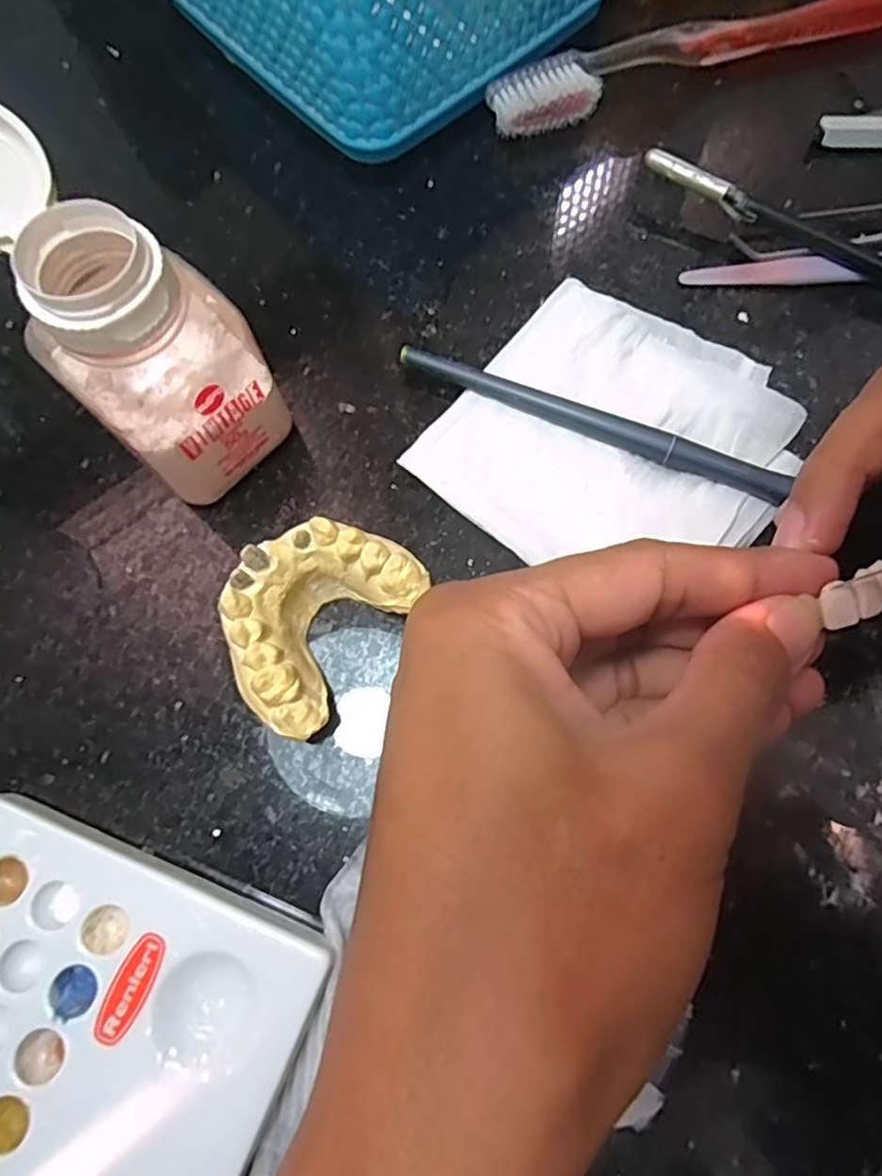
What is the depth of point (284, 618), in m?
0.151
